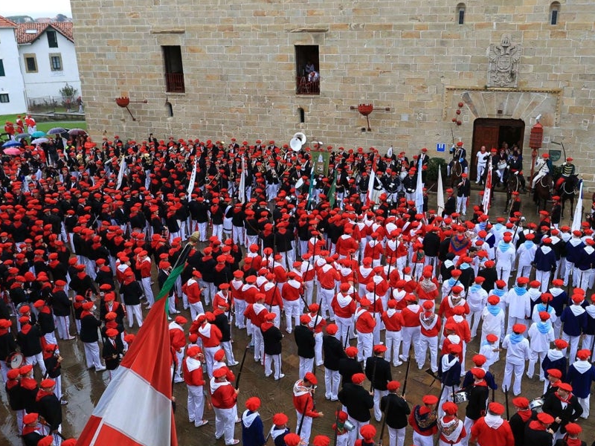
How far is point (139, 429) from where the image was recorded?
15.1 feet

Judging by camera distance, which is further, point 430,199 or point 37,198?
point 430,199

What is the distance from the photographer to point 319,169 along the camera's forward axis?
73.4ft

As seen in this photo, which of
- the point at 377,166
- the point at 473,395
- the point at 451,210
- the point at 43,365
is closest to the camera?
the point at 473,395

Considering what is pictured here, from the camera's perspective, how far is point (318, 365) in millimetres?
11589

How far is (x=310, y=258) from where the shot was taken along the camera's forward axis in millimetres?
13856

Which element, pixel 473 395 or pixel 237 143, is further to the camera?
pixel 237 143

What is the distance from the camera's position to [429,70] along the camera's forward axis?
840 inches

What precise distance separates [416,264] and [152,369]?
11.1m

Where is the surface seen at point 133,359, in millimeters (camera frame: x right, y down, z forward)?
(-1337, 1113, 4659)

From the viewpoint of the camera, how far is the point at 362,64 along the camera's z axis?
22201 millimetres

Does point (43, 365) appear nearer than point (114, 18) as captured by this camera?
Yes

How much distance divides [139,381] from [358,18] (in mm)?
19596

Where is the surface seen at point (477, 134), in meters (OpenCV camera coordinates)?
(6.61, -3.22, 21.60)

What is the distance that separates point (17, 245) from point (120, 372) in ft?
40.1

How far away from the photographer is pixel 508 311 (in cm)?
1230

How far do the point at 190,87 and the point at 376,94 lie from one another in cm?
831

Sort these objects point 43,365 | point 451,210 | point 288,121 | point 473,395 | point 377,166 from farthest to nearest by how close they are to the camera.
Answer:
point 288,121 → point 377,166 → point 451,210 → point 43,365 → point 473,395

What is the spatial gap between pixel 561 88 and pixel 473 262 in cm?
986

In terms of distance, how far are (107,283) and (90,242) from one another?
2.35m

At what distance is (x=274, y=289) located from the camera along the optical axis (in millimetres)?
11692

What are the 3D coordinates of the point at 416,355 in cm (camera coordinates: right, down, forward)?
(236, 265, 1157)

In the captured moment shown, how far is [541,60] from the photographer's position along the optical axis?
19.8 meters
